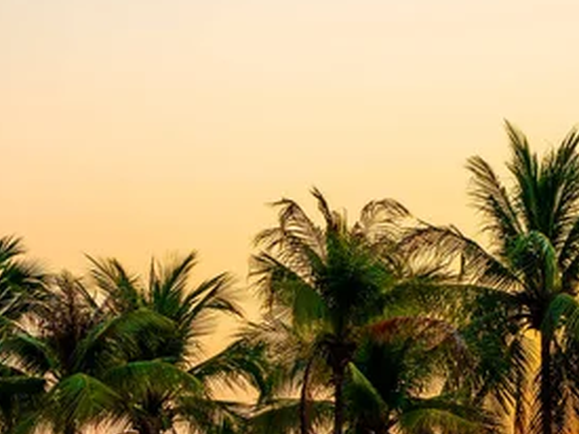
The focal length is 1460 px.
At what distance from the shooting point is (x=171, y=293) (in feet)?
143

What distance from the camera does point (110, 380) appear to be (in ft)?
130

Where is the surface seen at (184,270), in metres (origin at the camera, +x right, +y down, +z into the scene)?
(-3.14, 1.60, 43.81)

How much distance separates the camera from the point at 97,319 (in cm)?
4134

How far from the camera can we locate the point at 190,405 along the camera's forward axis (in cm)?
4133

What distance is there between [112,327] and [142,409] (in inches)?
98.9

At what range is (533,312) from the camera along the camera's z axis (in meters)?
38.1

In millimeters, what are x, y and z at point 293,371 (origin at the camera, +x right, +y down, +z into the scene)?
(104, 3808, 35954)

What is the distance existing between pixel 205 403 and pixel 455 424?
7404 millimetres

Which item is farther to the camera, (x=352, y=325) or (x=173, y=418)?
(x=173, y=418)

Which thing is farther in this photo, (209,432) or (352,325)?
(209,432)

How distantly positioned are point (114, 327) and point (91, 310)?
1511 mm

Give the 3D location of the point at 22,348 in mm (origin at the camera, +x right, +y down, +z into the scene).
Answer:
(-7520, 3707, 41494)

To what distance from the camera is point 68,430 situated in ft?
132

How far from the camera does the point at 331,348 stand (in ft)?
115

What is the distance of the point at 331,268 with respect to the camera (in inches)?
1372

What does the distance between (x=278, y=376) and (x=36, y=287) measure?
13.4m

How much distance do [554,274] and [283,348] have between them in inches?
285

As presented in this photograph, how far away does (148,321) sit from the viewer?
40.4 metres

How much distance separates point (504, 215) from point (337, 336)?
700cm
